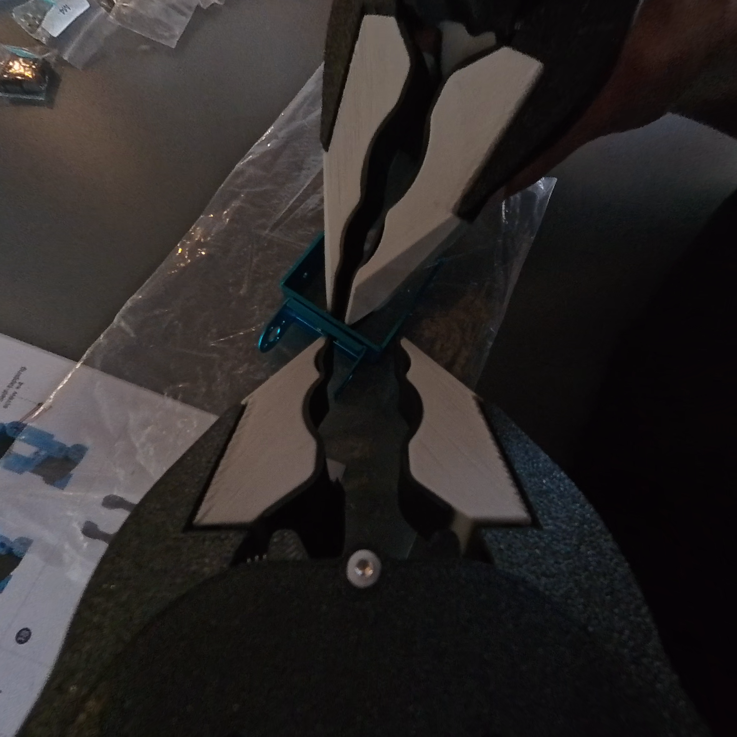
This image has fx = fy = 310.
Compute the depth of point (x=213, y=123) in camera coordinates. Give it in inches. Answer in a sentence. In this image, the depth of point (x=213, y=123) is roughly 7.4 inches.
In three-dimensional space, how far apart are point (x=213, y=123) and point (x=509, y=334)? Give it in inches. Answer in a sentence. The distance separating point (x=213, y=123) and point (x=509, y=334) is roughly 8.6 inches.
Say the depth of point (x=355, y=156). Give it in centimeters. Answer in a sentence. Point (x=355, y=156) lies at roughly 11.2 centimeters from the camera.
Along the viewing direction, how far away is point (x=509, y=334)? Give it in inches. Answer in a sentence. The estimated depth of point (x=509, y=334) from the camera is 6.8 inches.
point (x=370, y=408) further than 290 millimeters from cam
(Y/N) N.
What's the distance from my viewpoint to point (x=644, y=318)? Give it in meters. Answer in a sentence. The camera sees point (x=644, y=318) at a depth of 0.182 meters.
